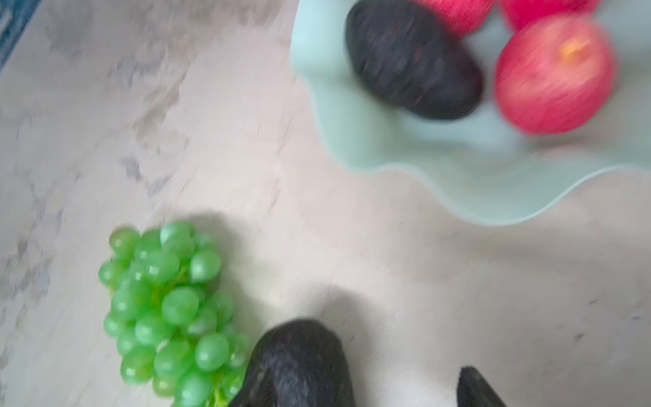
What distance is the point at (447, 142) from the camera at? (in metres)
Approximately 0.200 metres.
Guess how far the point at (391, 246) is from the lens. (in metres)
It's about 0.204 metres away.
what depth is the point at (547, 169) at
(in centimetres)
Estimated at 13.9 centimetres.
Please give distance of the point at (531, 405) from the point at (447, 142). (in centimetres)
It's about 14.2 centimetres.
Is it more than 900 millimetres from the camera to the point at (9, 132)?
No.
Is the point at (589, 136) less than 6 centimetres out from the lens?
No.
